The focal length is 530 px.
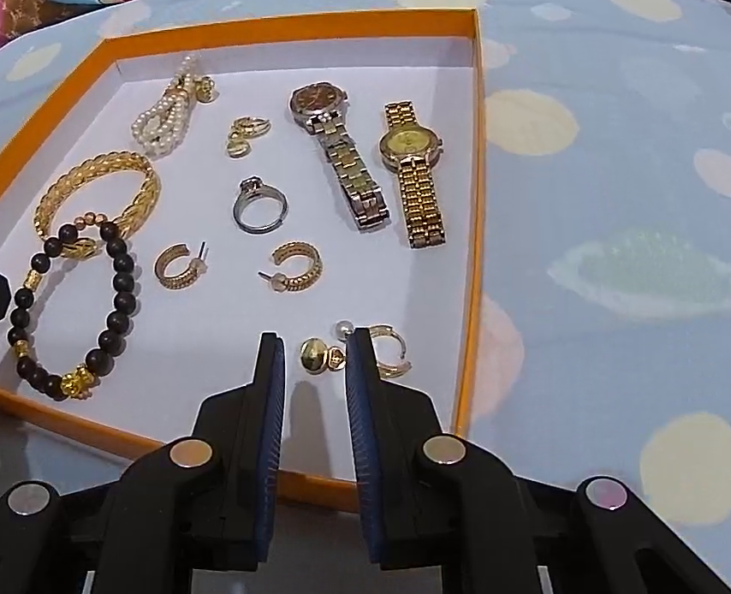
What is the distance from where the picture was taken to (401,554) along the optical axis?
0.071 meters

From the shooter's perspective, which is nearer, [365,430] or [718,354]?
[365,430]

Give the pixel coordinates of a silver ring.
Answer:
[260,207]

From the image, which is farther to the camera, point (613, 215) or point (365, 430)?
point (613, 215)

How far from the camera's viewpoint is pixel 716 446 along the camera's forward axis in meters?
0.121

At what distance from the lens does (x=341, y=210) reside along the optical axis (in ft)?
0.626

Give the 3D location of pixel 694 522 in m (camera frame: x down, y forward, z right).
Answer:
(0.062, 0.111, 0.087)

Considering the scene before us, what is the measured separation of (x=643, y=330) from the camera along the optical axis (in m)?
0.147

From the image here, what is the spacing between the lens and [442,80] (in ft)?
0.761

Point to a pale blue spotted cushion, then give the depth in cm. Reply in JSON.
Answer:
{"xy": [697, 288], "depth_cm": 15.1}

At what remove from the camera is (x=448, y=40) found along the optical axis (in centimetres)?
23.1

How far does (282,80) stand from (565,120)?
139 mm

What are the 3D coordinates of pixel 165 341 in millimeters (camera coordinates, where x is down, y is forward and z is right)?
(16, 164, -64)

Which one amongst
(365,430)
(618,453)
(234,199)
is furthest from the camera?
(234,199)

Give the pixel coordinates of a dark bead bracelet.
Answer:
(72, 314)

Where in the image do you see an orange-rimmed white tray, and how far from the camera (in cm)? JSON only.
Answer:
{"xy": [474, 194], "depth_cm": 17.5}

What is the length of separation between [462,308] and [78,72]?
24.0 cm

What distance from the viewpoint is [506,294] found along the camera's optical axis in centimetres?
16.1

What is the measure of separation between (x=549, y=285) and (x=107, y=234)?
158 millimetres

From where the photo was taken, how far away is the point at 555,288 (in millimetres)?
160

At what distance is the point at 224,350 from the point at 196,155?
105mm
